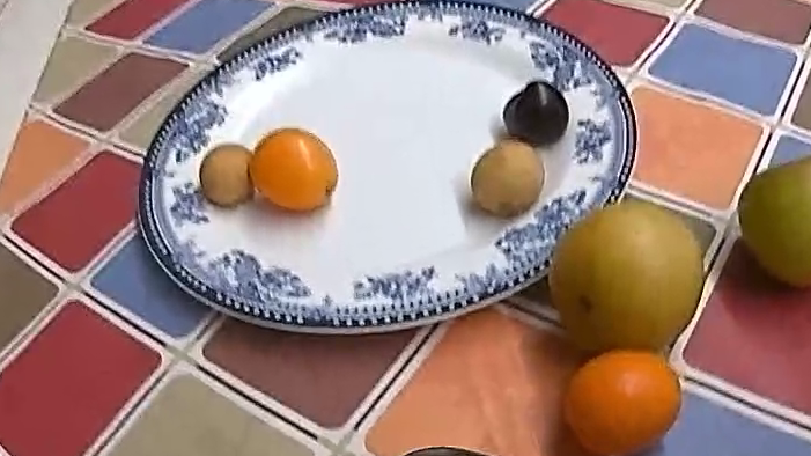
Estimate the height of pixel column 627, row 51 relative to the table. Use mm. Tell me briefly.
It's 0 millimetres up.

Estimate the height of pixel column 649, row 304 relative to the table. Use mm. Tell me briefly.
It's 33 millimetres up.

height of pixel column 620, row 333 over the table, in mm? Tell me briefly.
Its height is 26 millimetres.

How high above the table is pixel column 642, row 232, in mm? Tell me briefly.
It's 44 millimetres up.

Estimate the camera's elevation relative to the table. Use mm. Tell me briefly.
The camera is at 200 millimetres.

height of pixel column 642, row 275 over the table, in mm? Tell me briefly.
Its height is 40 millimetres.

